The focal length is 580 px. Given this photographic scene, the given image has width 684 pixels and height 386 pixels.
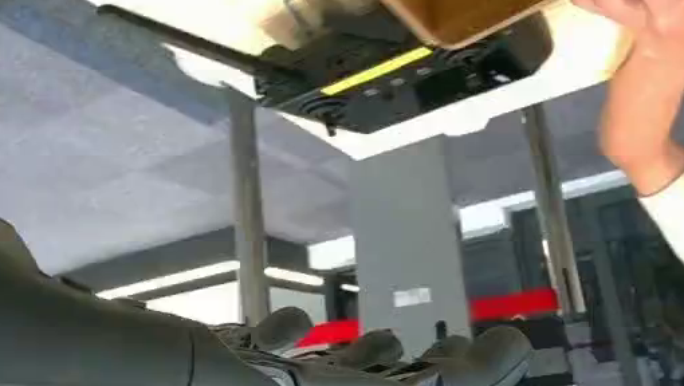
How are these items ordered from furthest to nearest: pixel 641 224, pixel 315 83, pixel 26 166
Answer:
1. pixel 641 224
2. pixel 26 166
3. pixel 315 83

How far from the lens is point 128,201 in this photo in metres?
2.784

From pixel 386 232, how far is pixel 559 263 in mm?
427

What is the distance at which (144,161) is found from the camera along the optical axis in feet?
7.931

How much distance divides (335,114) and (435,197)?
71.8cm

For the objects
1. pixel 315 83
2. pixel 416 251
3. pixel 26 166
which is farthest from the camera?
pixel 26 166

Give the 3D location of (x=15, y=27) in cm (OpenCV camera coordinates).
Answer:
(-87.9, -44.6, 160.3)

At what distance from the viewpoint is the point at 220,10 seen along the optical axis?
1.293ft

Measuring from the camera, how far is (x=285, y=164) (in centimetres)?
258.0

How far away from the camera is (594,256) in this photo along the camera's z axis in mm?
3416

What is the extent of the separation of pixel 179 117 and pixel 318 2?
1833mm

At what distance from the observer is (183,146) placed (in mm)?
2344

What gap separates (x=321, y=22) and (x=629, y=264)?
11.250 ft

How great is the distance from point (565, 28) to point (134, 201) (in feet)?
8.592

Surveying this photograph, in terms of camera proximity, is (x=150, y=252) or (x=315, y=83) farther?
(x=150, y=252)

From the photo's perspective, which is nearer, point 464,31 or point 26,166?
point 464,31

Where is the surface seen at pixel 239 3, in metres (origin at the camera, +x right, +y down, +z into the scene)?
(-0.067, -0.126, 0.389)

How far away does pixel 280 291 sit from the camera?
3.669 m

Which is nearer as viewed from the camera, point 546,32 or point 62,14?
point 546,32

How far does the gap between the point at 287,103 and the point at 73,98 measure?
1.777 metres

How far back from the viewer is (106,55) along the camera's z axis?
1.769m

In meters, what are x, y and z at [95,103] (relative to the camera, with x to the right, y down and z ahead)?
(-0.822, -0.298, 1.983)

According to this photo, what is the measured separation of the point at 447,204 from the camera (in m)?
1.090
